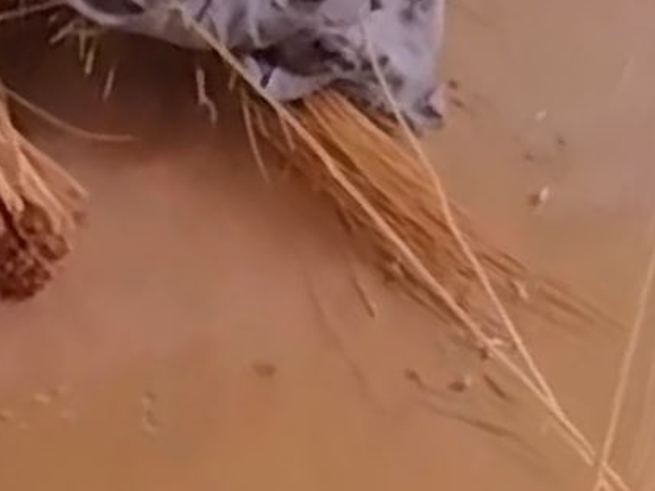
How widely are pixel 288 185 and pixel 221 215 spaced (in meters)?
0.09

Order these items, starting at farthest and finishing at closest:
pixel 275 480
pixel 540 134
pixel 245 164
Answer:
pixel 540 134, pixel 245 164, pixel 275 480

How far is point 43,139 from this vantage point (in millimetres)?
1469

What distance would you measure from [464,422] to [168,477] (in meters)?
0.29

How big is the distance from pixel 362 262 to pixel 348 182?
11.2cm

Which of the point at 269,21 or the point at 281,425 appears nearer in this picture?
the point at 281,425

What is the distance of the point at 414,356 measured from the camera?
4.159 ft

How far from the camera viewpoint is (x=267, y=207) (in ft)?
4.51

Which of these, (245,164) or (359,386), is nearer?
(359,386)

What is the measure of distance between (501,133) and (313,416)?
19.62 inches

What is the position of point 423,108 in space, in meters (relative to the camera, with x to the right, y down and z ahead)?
(0.121, -0.173, 1.547)

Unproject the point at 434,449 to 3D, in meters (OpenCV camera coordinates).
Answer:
(0.105, 0.199, 1.212)

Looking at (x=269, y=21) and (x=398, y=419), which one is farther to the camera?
(x=269, y=21)

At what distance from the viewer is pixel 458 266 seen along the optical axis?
1323mm

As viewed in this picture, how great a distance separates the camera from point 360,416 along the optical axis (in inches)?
48.77

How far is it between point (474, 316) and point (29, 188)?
1.546 ft

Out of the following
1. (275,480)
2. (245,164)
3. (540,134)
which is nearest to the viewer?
(275,480)

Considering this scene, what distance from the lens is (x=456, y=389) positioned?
1244 millimetres

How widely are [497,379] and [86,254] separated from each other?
0.45 metres

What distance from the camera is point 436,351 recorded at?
4.167ft

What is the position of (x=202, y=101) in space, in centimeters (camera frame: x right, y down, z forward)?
(-14.4, -16.6, 142.2)

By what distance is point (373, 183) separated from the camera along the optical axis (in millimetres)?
1396

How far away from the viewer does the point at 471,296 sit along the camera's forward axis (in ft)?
4.27
